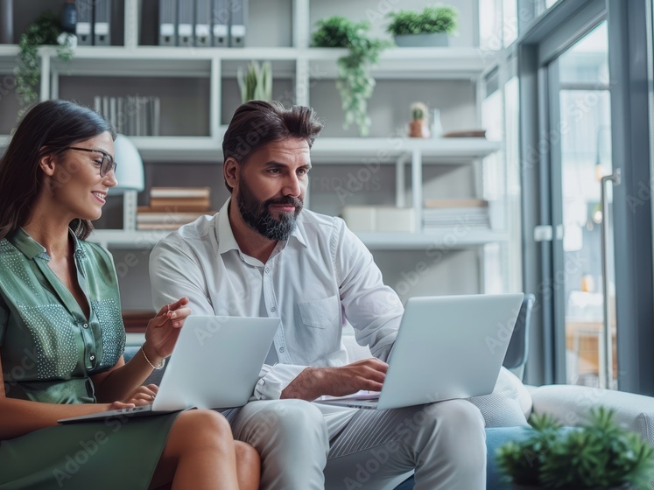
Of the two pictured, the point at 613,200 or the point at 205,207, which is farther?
the point at 205,207

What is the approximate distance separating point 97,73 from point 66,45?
0.31 m

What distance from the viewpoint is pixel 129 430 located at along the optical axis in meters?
1.34

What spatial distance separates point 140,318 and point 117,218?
0.60m

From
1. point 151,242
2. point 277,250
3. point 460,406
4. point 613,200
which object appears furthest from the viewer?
point 151,242

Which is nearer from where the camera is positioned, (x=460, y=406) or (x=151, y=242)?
(x=460, y=406)

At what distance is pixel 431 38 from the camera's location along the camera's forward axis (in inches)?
142

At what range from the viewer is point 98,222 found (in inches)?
149

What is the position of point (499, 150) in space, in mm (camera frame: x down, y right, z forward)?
(-435, 790, 3624)

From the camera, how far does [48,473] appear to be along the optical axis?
4.27 feet

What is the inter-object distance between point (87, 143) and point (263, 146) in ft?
1.60

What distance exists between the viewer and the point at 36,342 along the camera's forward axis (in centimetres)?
142

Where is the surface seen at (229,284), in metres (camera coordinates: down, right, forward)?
(0.09, -0.23, 1.88)

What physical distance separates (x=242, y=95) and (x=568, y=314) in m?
1.69

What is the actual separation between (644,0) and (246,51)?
5.67 feet

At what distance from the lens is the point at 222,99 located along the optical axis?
152 inches

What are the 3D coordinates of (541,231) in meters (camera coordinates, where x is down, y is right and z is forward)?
(-0.06, 0.93, 3.44)

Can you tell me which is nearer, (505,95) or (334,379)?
(334,379)

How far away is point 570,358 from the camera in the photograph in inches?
128

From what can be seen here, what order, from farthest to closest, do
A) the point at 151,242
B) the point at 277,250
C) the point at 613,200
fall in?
the point at 151,242
the point at 613,200
the point at 277,250

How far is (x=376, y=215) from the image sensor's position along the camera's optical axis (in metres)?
3.51

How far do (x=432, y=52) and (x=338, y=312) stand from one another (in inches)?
78.9

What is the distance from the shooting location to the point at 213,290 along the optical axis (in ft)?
6.10
